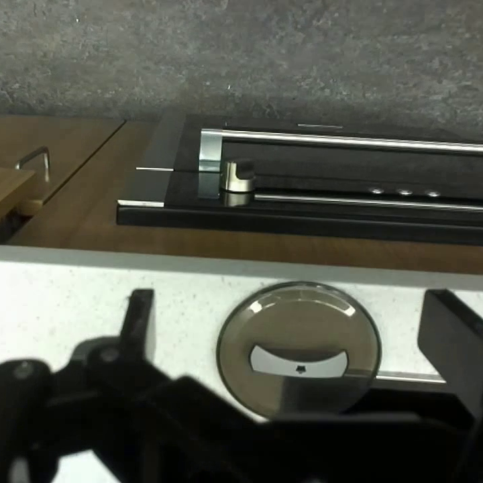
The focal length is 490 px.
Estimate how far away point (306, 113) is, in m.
1.081
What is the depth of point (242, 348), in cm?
33.8
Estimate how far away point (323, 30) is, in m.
1.023
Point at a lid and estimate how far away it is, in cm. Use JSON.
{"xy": [300, 351], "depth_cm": 33.3}
